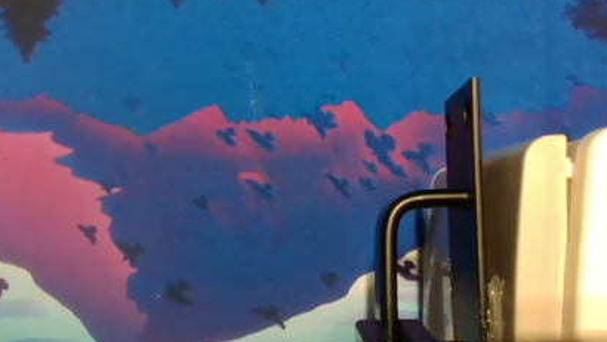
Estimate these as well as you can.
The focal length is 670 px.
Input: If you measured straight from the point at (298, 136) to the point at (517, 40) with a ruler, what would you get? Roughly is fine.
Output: 13 cm
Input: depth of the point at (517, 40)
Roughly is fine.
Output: 38 cm
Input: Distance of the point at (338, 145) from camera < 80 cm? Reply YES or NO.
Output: YES
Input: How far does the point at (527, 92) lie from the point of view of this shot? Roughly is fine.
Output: 38 cm
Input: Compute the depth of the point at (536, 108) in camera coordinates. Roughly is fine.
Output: 38 cm
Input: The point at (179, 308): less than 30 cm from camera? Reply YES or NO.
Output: NO
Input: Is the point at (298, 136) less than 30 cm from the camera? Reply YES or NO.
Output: NO
